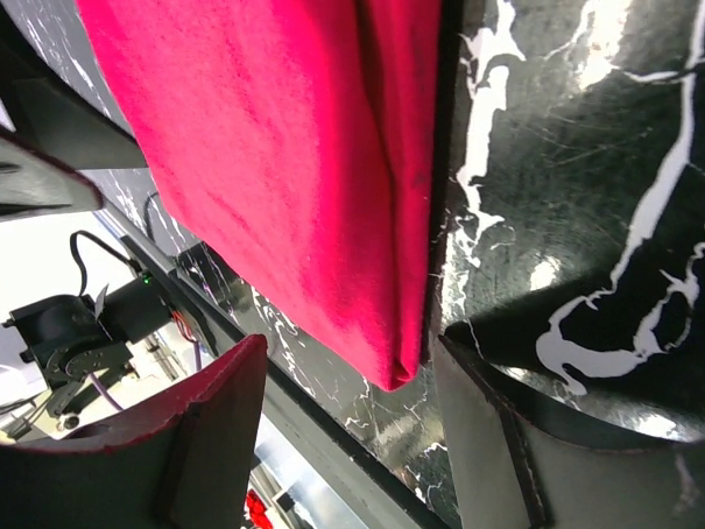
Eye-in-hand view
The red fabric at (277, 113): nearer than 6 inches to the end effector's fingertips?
yes
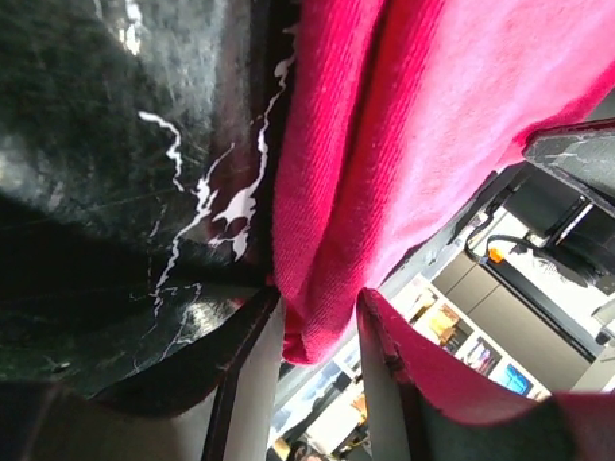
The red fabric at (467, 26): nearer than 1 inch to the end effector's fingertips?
no
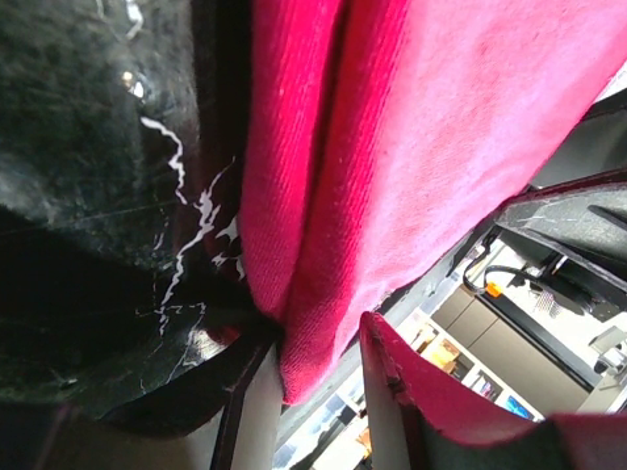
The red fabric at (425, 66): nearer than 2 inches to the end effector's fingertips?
no
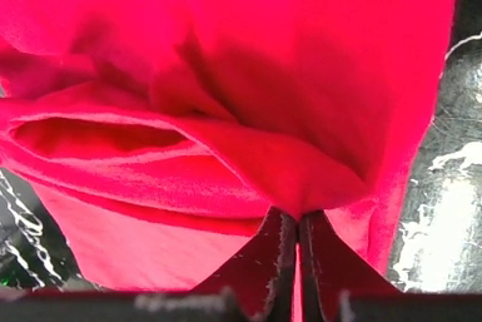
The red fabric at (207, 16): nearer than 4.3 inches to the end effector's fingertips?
yes
